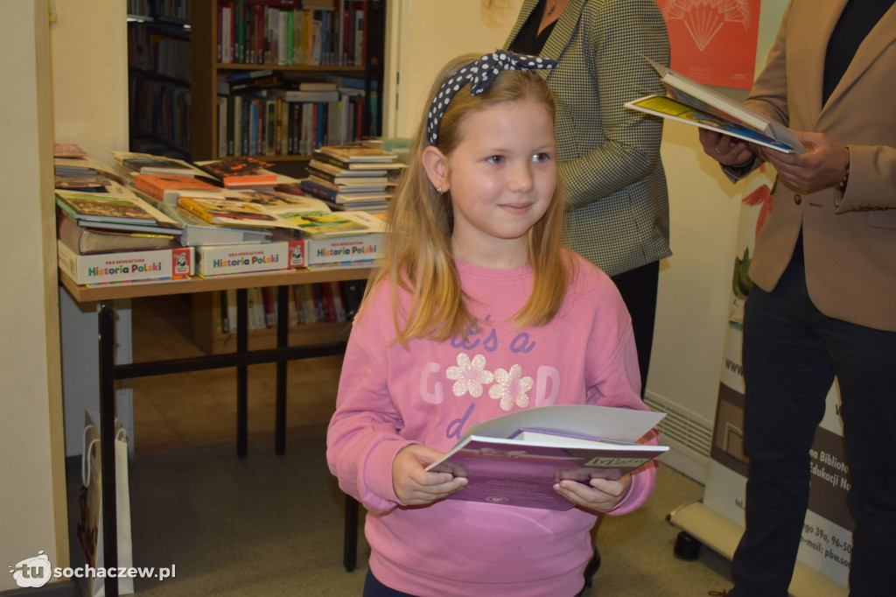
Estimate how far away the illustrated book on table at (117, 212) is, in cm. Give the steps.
Edges: (55, 192), (179, 229)
Physical size: about 30.4 cm
Size in the image = sqrt((179 - 55)^2 + (229 - 192)^2) = 129 px
Focal length: about 880 px
Depth = focal length * physical size / size in the image = 880 * 30.4 / 129 = 207.4 cm
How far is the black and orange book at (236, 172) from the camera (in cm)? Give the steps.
Edges: (197, 166), (268, 166)
Physical size: about 21.2 cm
Size in the image = 268 - 197 = 71 px
Depth = focal length * physical size / size in the image = 880 * 21.2 / 71 = 262.8 cm
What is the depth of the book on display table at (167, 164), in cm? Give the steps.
Edges: (113, 154), (209, 176)
Physical size: about 29.0 cm
Size in the image = sqrt((209 - 113)^2 + (176 - 154)^2) = 98 px
Depth = focal length * physical size / size in the image = 880 * 29.0 / 98 = 260.4 cm
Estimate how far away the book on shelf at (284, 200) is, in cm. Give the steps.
Edges: (241, 196), (330, 211)
Physical size: about 25.2 cm
Size in the image = sqrt((330 - 241)^2 + (211 - 196)^2) = 90 px
Depth = focal length * physical size / size in the image = 880 * 25.2 / 90 = 246.4 cm
